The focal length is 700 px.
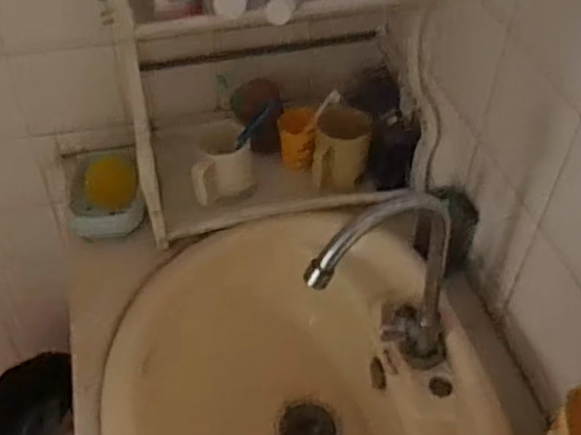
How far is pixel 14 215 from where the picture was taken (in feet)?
3.830

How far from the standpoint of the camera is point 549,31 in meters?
0.683

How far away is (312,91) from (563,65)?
48.1 cm

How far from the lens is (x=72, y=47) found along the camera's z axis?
986mm

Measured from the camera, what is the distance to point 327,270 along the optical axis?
0.612 metres

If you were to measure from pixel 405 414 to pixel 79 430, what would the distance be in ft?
1.215

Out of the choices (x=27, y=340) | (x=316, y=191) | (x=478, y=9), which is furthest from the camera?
(x=27, y=340)

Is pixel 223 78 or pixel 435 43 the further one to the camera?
pixel 223 78

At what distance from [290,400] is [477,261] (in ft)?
1.000

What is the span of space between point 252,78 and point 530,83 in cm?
45.5

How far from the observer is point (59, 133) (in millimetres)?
1072

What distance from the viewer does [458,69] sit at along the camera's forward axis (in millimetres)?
854

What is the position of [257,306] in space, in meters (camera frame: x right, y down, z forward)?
(-0.045, 0.121, 0.954)

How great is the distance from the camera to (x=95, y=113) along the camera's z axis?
1.063 meters

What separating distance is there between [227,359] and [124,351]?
5.59 inches

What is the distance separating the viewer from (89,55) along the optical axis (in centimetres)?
99.8

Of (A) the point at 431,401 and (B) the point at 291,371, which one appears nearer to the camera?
(A) the point at 431,401

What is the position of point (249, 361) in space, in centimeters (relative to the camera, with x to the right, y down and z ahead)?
(-5.5, 19.3, 94.4)

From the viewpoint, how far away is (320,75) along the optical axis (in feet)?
3.564

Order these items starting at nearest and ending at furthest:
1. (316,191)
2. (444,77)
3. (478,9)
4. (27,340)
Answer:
(478,9)
(444,77)
(316,191)
(27,340)

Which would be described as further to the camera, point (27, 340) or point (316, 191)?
point (27, 340)

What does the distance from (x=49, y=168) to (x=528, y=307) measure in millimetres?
745

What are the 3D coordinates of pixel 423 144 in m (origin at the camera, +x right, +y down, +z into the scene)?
(0.185, -0.102, 0.980)
